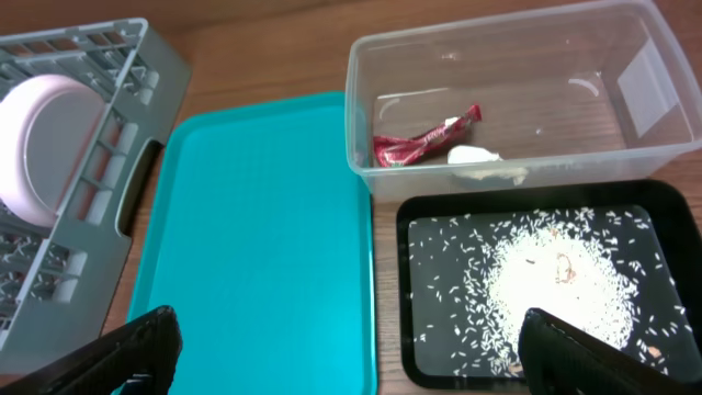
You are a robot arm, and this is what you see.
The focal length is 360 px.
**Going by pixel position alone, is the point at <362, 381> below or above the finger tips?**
Below

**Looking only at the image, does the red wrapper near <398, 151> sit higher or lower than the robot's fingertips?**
Higher

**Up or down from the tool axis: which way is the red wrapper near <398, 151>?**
down

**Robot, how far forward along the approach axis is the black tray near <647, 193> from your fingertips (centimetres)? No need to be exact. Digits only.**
25

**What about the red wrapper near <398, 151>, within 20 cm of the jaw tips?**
No

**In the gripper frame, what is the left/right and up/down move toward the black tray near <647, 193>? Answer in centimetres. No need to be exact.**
right by 30 and down by 7

